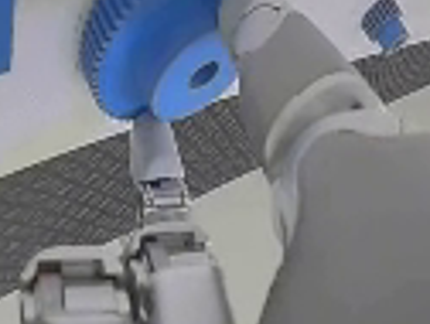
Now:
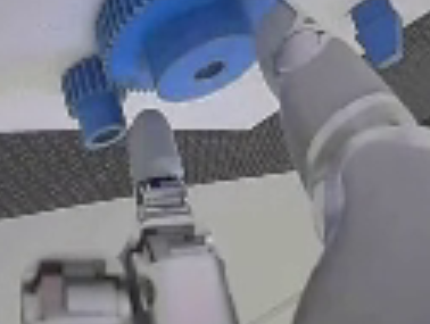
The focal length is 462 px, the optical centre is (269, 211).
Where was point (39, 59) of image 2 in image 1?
[356, 10]
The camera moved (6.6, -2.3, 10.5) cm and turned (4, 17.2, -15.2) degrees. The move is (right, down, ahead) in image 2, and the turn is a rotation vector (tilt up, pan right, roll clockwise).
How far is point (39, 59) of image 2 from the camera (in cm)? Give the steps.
Same point in image 1: (356, 10)
Lens distortion: too large to triangulate
Depth: about 13.2 cm
